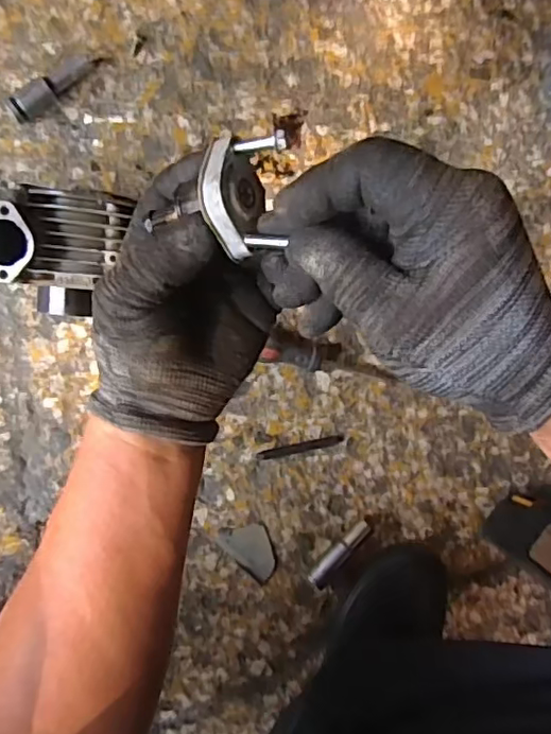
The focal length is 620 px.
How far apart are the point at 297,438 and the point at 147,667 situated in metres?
0.302

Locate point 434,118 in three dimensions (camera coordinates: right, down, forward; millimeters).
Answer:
(146, -228, 578)

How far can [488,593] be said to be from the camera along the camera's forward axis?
611 mm

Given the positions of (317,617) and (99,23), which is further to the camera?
(317,617)

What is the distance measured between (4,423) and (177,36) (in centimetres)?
36.8

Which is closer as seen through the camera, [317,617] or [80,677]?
[80,677]

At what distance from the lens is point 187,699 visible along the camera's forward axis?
22.20 inches

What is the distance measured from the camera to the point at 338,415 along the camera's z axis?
22.83 inches

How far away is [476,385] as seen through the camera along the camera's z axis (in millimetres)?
239

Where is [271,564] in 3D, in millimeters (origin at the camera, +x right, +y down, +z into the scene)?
(-4, 186, 572)

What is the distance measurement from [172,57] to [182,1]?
0.156ft

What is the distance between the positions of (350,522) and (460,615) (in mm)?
151

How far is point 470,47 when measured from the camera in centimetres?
58.2

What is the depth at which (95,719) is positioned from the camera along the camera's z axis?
0.274 m

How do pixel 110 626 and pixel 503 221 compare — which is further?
pixel 110 626

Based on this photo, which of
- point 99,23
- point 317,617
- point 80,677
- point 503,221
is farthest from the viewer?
point 317,617

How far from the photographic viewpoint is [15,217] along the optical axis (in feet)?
1.352

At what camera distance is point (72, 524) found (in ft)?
0.973

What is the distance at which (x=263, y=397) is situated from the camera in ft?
1.864

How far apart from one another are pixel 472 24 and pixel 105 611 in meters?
0.583

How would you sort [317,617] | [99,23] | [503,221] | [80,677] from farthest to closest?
[317,617] > [99,23] > [80,677] > [503,221]

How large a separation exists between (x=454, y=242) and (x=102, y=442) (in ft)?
0.629

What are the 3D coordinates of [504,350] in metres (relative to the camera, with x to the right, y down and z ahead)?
(0.084, -0.006, 0.230)
